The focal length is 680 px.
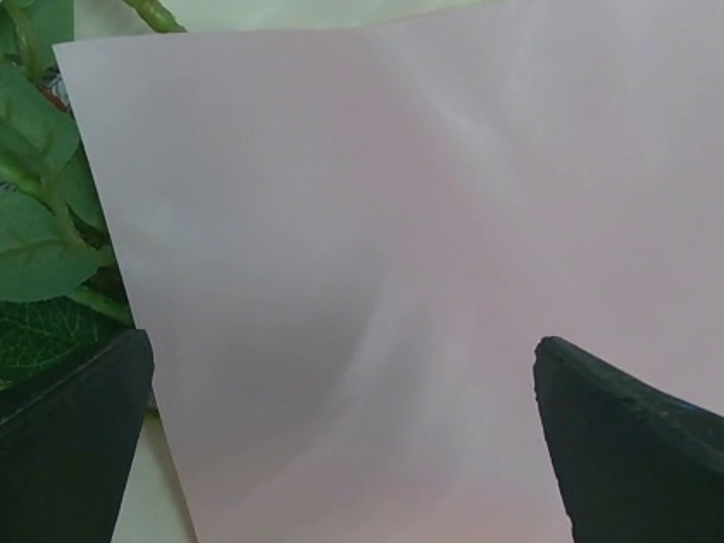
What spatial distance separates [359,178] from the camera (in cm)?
22.9

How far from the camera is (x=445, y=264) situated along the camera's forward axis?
24.6 cm

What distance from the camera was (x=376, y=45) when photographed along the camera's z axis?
22.5 centimetres

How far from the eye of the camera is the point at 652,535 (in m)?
0.09

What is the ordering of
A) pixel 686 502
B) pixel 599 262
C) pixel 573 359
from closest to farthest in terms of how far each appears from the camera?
pixel 686 502, pixel 573 359, pixel 599 262

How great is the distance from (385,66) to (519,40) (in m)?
0.05

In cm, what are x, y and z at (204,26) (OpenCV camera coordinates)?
(-4.8, -7.4, 20.3)

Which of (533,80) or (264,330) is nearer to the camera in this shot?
(264,330)

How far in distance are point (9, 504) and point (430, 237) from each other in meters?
0.17

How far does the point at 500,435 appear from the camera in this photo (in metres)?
0.26

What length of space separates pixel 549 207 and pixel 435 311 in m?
0.06

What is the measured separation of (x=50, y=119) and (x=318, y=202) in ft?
0.31

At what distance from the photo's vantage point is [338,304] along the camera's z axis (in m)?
0.23

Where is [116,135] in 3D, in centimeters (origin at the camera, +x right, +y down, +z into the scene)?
(-6.1, -3.4, 16.6)

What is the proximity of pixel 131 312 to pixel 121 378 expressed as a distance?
0.221 feet

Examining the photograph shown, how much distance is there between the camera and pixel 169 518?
0.728ft

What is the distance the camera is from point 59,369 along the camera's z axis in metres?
0.12

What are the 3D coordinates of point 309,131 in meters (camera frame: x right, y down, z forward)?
(-0.017, -0.046, 0.220)

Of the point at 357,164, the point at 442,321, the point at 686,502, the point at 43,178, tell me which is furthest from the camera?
the point at 442,321

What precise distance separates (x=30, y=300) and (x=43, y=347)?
0.02 m

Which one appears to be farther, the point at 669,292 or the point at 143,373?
the point at 669,292

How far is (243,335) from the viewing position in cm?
21.8

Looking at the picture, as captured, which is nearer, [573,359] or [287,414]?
[573,359]
